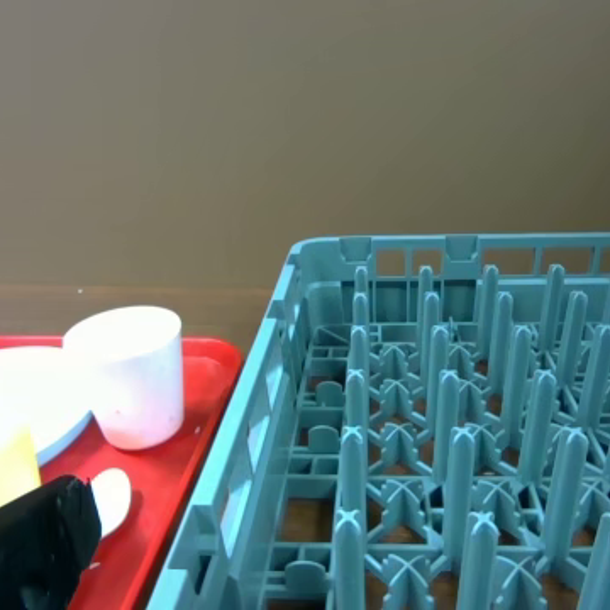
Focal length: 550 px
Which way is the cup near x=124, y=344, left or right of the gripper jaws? left
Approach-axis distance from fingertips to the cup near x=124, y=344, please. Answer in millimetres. ~252 mm
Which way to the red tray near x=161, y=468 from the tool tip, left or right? left
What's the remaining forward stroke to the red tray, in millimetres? ~215 mm
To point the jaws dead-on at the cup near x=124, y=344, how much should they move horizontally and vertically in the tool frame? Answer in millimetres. 154 mm left, 108 mm down
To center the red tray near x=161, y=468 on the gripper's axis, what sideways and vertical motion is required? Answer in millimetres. 128 mm left, 182 mm down
